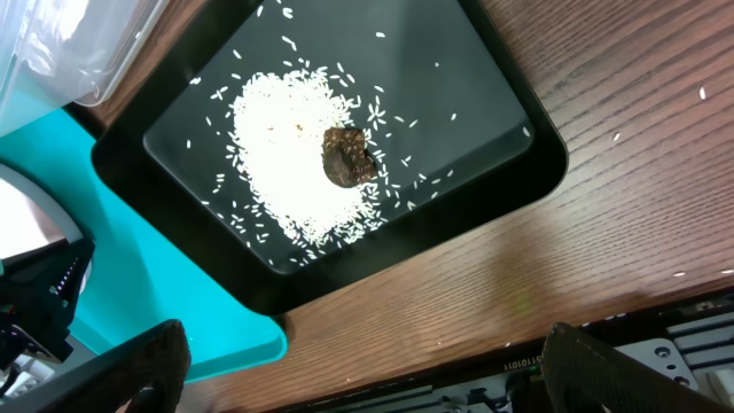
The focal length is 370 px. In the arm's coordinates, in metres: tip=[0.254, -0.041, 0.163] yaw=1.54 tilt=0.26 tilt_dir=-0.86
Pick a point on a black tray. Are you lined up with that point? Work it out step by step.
Black tray: at (508, 162)
Where the gripper would land: (418, 109)
Error right in the image ~ 0.061 m
Error up in the image ~ -0.030 m
Image right, in the arm's axes = (cos(yaw), sin(yaw)) = (cos(1.54), sin(1.54)) = (0.031, 1.000)
Image up, in the arm's axes = (-sin(yaw), cos(yaw)) = (-1.000, 0.031)
Move = error right * image right + error up * image up = 0.061 * (0.031, 1.000) + (-0.030) * (-1.000, 0.031) = (0.032, 0.060) m
New position = tip + move = (0.254, -0.041) + (0.032, 0.060) = (0.286, 0.019) m
Distance to move = sqrt(0.032**2 + 0.060**2) = 0.068 m
Lined up (within 0.02 m)? 0.068 >= 0.02, so no
